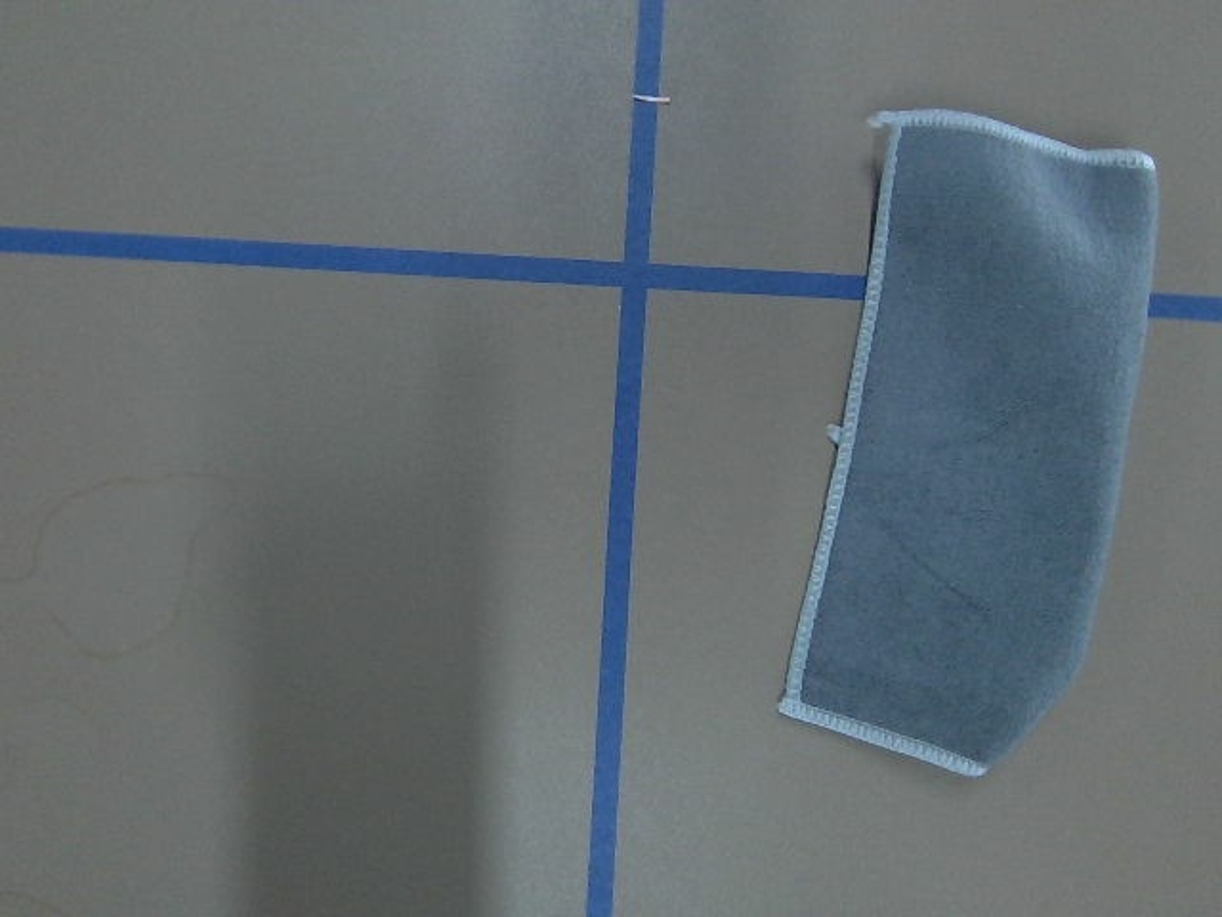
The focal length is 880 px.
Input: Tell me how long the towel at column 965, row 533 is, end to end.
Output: 25.4 cm
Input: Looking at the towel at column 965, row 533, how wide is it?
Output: 11.4 cm
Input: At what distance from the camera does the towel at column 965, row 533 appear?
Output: 35.1 cm
